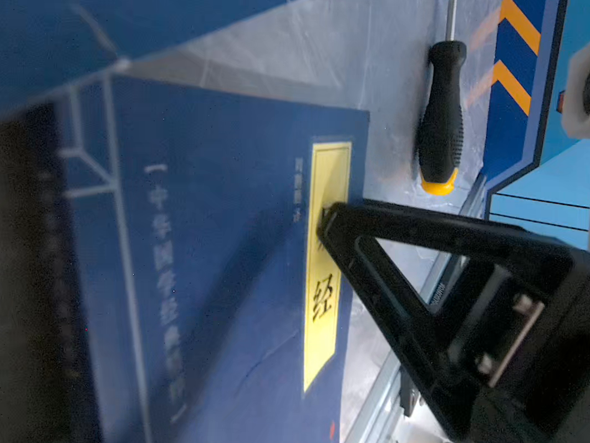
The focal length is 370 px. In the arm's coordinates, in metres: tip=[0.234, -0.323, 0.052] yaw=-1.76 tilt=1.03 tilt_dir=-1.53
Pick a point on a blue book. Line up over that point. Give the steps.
Blue book: pixel (189, 439)
Spot straight below the gripper: (228, 372)
Gap right in the picture ≈ -0.016 m
Gap up in the picture ≈ -0.009 m
Picture right, in the arm's axes = (cos(yaw), sin(yaw)) = (cos(-1.76), sin(-1.76)) = (-0.188, -0.982)
Picture up, in the arm's axes = (-sin(yaw), cos(yaw)) = (0.982, -0.188)
Move = gap right × picture right + gap up × picture up = -0.016 × (-0.188, -0.982) + (-0.009) × (0.982, -0.188) = (-0.006, 0.017) m
Goal = tip + move = (0.234, -0.323) + (-0.006, 0.017) = (0.228, -0.306) m
Distance to move = √((-0.006)² + 0.017²) = 0.018 m
Lined up before moving (within 0.02 m)? 0.018 < 0.02, so yes
